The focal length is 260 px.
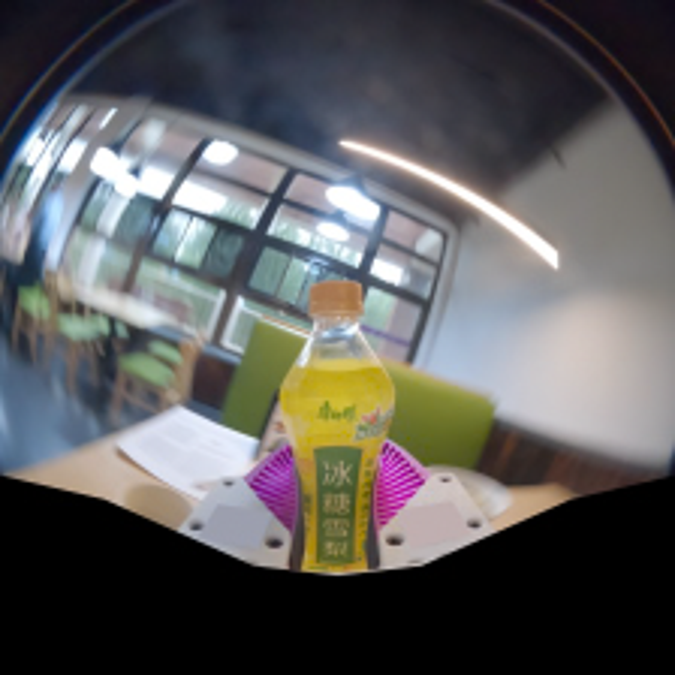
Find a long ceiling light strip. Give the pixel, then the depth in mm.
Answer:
(453, 188), 932 mm

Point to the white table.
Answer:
[79,471]

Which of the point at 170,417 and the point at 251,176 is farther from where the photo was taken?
the point at 251,176

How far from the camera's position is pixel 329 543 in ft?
0.318

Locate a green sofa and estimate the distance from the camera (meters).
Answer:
[453,417], 1.198 meters

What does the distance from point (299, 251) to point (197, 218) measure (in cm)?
132.4

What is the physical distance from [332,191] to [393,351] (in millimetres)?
1940

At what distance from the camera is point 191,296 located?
101.58 inches

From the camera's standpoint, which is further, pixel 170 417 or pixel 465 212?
pixel 465 212

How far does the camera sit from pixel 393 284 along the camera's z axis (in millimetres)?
3002

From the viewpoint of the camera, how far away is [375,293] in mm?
2987

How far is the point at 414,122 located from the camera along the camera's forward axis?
173.0cm

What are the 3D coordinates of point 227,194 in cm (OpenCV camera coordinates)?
(-131.6, -166.9, 257.2)

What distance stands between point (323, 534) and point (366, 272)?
2.961m

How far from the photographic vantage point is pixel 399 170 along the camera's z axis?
8.104 feet

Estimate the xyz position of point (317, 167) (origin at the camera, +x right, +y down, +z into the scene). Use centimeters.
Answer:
(-24.7, -195.6, 259.3)

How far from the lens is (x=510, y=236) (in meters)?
1.755

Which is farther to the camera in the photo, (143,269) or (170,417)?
(143,269)

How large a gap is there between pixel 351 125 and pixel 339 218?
111.6 cm

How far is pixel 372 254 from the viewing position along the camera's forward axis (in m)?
2.925
